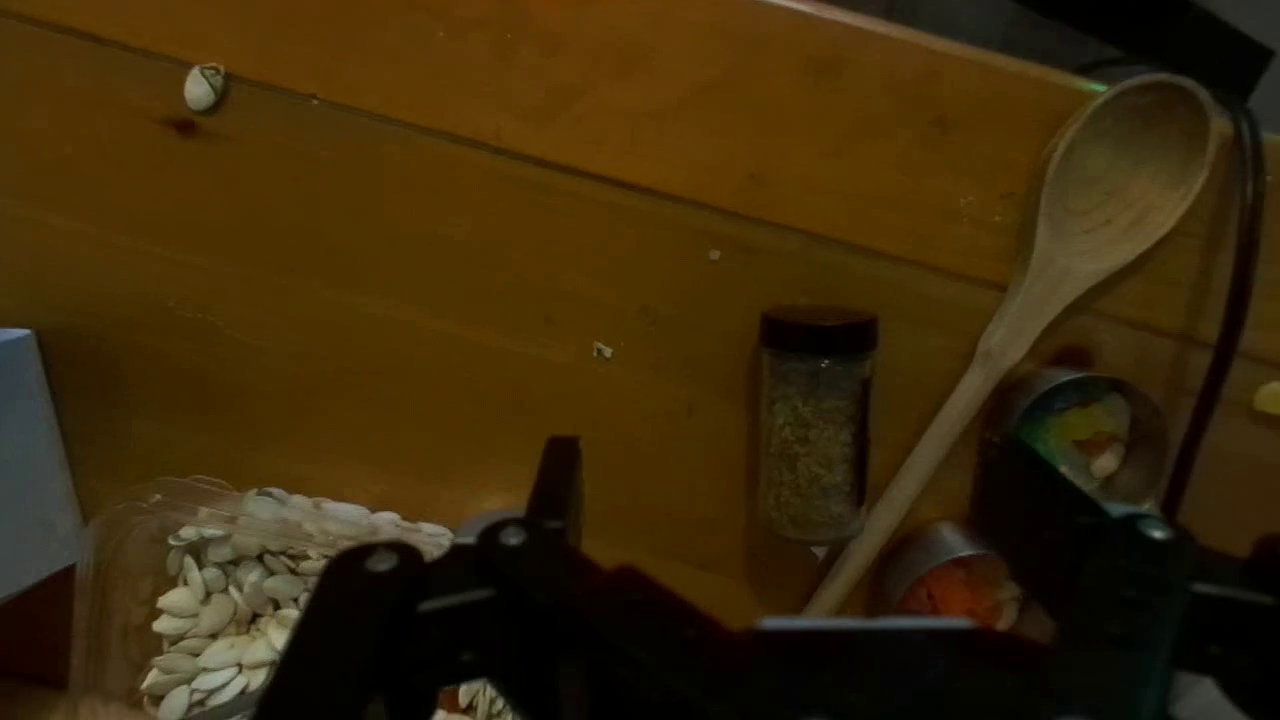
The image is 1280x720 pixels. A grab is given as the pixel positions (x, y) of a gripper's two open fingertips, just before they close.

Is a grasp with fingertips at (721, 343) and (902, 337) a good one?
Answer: Yes

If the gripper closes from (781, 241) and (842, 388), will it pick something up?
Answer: No

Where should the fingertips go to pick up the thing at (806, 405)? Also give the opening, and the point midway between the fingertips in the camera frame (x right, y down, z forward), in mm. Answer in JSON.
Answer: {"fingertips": [[732, 417], [887, 419]], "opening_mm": 63, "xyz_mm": [67, 22, 301]}

